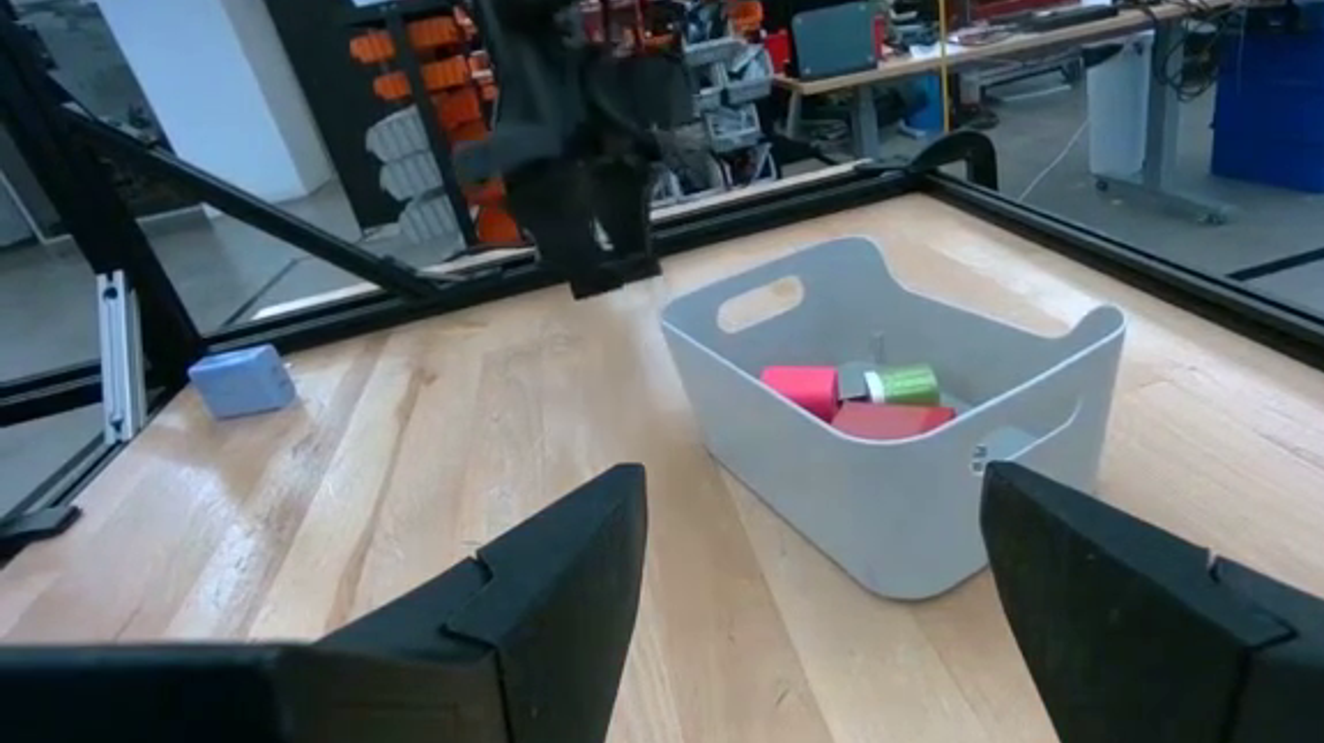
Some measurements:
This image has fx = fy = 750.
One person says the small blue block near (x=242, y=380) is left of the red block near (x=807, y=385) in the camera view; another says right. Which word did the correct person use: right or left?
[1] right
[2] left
2
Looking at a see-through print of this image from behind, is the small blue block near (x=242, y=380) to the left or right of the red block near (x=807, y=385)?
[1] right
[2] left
1
